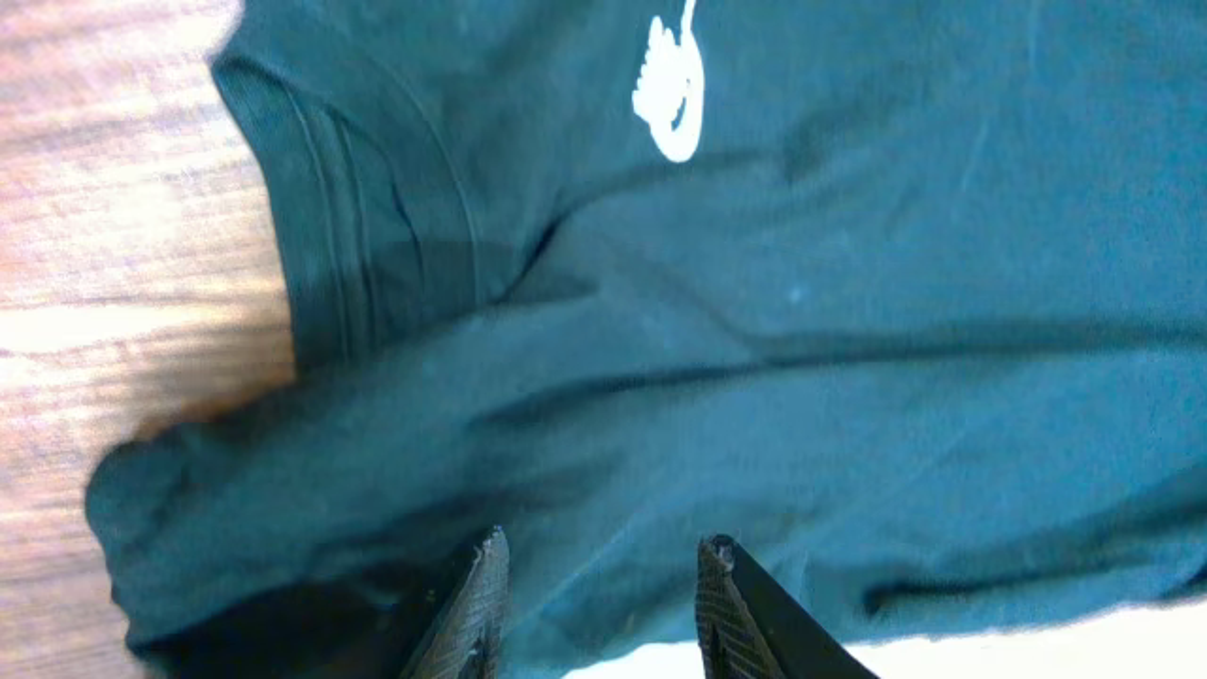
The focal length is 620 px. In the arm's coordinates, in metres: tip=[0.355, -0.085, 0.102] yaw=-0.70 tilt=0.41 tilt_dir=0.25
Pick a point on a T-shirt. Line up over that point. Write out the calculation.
T-shirt: pixel (744, 261)
Where the gripper would land: (519, 402)
Offset right in the image ≈ 0.078 m
Offset up in the image ≈ 0.047 m
Image right, in the arm's axes = (cos(yaw), sin(yaw)) = (cos(-0.70), sin(-0.70)) = (0.765, -0.644)
Image up, in the arm's axes = (-sin(yaw), cos(yaw)) = (0.644, 0.765)
Move = offset right × image right + offset up × image up = 0.078 × (0.765, -0.644) + 0.047 × (0.644, 0.765) = (0.090, -0.014) m
New position = tip + move = (0.355, -0.085) + (0.090, -0.014) = (0.445, -0.099) m
Distance to move = √(0.090² + (-0.014)²) = 0.091 m
Lined up before the move (within 0.02 m)? 0.091 ≥ 0.02, so no
